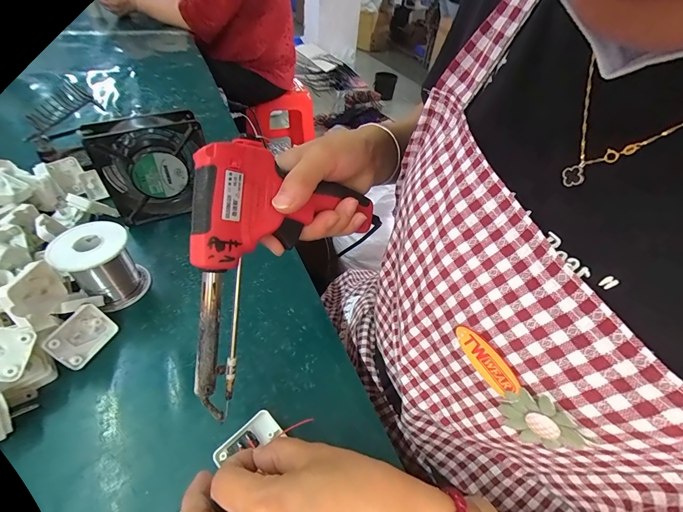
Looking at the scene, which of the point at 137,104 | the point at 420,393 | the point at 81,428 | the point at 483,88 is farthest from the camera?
the point at 137,104

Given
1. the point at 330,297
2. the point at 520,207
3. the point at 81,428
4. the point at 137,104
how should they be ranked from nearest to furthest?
the point at 520,207 < the point at 81,428 < the point at 330,297 < the point at 137,104

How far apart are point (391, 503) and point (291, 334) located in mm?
180

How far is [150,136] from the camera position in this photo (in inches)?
15.22

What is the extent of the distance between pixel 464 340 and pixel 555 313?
0.162 ft

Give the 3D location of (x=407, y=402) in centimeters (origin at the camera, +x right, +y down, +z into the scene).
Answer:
(4.7, 10.5, 23.7)

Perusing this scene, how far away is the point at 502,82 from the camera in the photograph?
188 mm

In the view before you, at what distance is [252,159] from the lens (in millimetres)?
226

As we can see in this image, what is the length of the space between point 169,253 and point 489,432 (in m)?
0.37

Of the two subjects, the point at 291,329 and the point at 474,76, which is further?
the point at 291,329

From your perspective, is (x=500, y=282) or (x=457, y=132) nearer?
(x=500, y=282)

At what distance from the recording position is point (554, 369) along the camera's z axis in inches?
5.90

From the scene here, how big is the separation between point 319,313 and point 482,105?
0.24 metres

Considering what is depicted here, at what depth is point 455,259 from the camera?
0.619 feet

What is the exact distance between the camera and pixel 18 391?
26.3 cm

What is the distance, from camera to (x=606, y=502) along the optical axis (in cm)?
18.1

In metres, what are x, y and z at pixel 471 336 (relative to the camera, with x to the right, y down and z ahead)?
(0.071, 0.044, 0.180)

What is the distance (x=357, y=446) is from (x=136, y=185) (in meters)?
0.38

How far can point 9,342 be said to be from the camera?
0.836ft

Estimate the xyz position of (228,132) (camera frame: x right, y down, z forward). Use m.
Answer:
(-0.239, -0.261, 0.696)

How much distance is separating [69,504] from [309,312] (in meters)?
0.22

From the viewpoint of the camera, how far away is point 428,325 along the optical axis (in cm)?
21.0

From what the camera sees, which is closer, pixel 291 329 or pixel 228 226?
pixel 228 226
